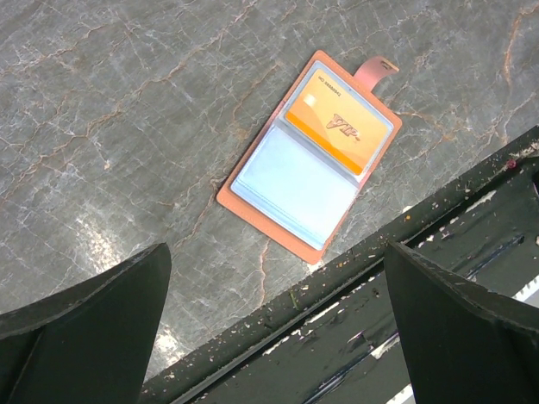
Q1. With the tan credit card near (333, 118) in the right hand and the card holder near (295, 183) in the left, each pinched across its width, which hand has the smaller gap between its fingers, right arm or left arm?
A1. Right arm

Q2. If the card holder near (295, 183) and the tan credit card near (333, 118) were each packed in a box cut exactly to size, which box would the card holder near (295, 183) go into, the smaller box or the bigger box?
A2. The bigger box

